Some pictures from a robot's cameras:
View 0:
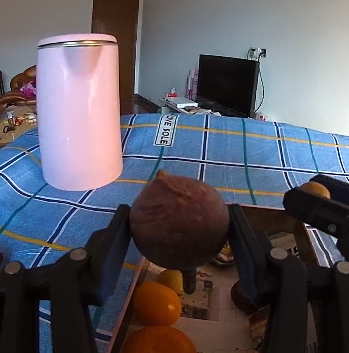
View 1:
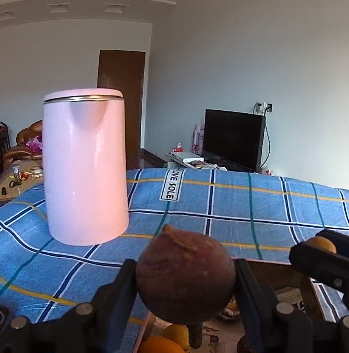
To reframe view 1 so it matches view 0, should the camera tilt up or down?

Down

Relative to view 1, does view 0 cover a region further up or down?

Down

